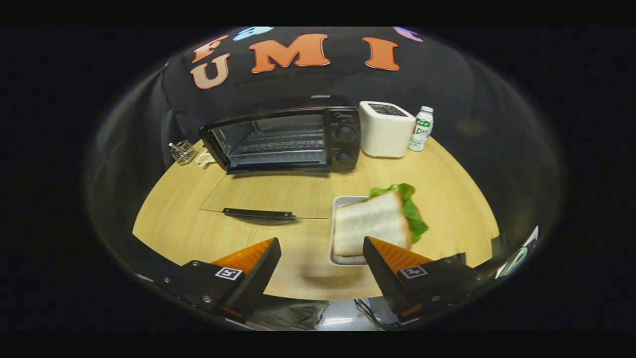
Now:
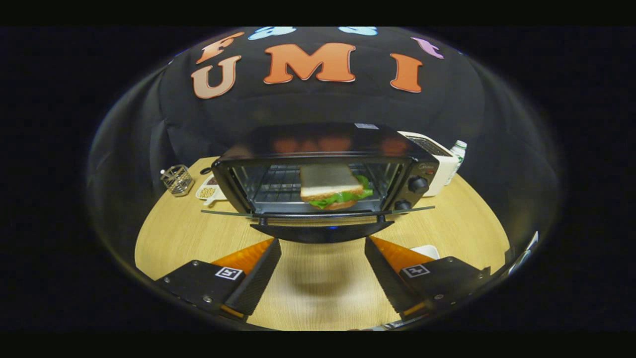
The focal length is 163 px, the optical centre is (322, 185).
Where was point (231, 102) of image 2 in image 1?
[228, 90]
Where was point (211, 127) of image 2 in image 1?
[214, 109]
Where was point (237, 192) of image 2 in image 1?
[216, 148]
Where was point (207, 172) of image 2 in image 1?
hidden
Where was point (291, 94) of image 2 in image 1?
[275, 79]
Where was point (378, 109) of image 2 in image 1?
[355, 86]
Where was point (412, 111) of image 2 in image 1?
[390, 86]
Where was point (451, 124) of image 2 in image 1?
[437, 100]
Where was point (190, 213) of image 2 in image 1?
[191, 176]
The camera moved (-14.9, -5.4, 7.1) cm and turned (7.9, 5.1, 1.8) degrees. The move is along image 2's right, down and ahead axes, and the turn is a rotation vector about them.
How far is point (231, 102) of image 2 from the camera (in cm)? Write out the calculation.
Same point in image 1: (228, 90)
Lens distortion: too large to triangulate
Estimated depth ≈ 50.5 cm
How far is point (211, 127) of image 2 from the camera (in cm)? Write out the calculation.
Same point in image 1: (214, 109)
Lens distortion: too large to triangulate
Estimated depth ≈ 58.1 cm
